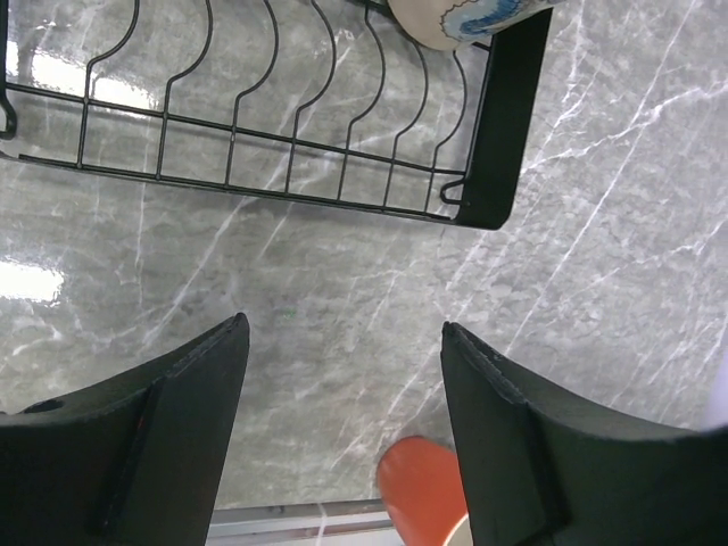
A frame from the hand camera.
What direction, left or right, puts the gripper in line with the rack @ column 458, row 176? right
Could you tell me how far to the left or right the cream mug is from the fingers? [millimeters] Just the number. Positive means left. -51
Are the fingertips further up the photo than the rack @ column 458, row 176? no
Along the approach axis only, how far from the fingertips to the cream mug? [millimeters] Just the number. 198
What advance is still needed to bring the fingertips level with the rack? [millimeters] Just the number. 209
